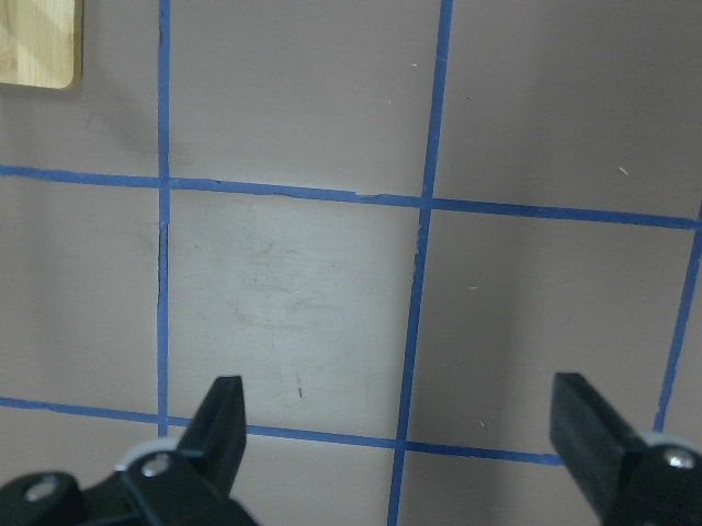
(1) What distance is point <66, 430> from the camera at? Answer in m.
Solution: About 0.522 m from the camera.
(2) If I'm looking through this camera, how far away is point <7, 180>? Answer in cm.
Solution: Roughly 47.5 cm from the viewpoint.
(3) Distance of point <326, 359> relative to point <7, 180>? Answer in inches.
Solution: Roughly 13.4 in in a straight line.
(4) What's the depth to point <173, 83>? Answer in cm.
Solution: It's roughly 44.9 cm from the lens.
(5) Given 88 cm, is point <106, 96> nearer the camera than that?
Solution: yes
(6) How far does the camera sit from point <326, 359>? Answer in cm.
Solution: 48.9 cm from the camera.
